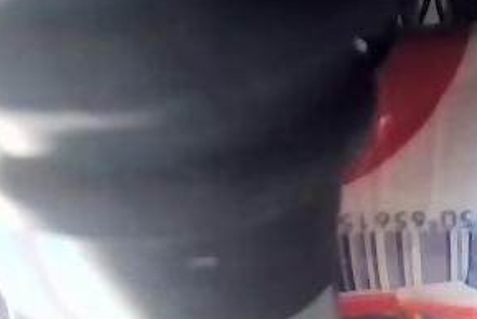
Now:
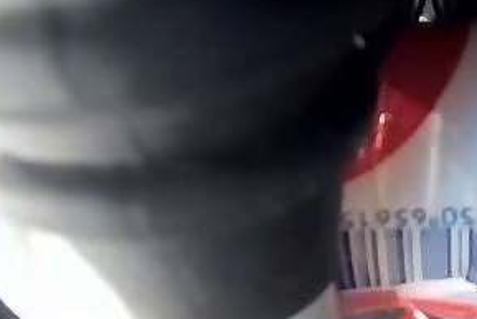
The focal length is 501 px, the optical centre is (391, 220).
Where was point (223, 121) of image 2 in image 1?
on the gripper
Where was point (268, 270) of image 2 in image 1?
on the gripper
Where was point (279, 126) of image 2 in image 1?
on the gripper
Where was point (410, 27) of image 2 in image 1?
on the gripper
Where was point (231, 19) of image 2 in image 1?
on the gripper
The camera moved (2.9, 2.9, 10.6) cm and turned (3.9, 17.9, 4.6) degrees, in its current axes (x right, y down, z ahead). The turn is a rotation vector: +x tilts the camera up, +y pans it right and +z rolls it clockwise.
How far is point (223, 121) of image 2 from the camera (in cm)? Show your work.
Same point in image 1: it moves with the camera, so can't triangulate
Depth by eye ~ 5.0 cm
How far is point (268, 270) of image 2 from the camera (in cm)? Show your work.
Same point in image 1: it moves with the camera, so can't triangulate
Depth by eye ~ 6.4 cm
